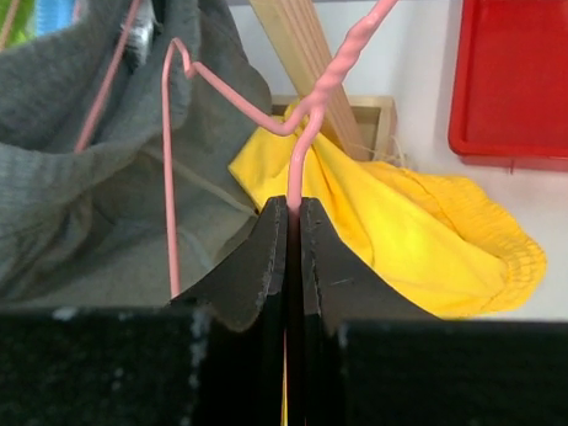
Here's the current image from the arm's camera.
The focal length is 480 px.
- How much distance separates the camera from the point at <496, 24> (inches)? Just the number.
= 25
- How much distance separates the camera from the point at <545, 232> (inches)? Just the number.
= 21
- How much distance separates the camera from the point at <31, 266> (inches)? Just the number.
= 9
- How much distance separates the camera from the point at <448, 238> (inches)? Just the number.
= 14
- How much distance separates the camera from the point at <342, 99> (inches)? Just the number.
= 17
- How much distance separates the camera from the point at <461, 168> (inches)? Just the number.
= 23
